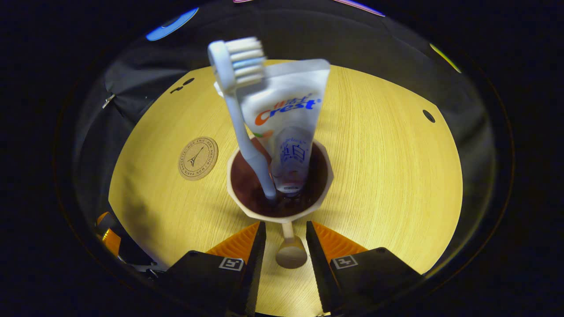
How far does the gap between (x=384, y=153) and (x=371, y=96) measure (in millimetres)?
169

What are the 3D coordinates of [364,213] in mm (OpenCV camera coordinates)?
(112, 78, 159)

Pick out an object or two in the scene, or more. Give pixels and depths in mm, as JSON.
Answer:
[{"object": "desktop", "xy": [387, 185], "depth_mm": 170}]

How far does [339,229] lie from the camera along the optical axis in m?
0.156

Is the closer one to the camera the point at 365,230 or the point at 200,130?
the point at 365,230

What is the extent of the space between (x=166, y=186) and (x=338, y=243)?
29.4cm

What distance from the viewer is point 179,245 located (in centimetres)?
15.8

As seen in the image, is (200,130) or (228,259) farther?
(200,130)

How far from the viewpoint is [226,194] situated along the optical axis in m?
0.191

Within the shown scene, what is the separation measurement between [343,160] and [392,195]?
0.102 m

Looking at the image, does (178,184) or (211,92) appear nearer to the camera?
(178,184)

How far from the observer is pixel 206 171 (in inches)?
8.21

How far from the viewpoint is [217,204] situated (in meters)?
0.185

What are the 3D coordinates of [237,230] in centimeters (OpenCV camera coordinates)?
(-6.1, 10.6, 16.8)

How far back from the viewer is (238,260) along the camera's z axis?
0.064m

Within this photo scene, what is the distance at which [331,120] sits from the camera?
22.4 cm

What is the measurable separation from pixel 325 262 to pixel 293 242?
0.029 meters

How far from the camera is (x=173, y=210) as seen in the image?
18.5 centimetres
